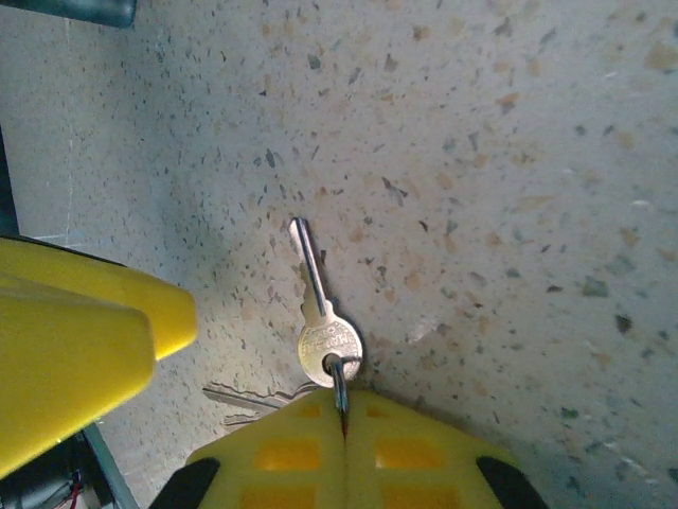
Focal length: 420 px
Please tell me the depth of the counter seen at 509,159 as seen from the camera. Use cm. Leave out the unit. 6
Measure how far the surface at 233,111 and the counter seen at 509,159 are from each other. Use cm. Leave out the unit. 8
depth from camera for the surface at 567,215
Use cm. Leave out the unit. 6
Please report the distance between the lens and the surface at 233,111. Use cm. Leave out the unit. 11
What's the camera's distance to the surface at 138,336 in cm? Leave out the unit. 8
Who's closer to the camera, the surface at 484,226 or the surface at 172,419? surface at 484,226
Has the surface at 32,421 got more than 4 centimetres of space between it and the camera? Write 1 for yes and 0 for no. 1
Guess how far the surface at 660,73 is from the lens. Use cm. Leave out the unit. 5
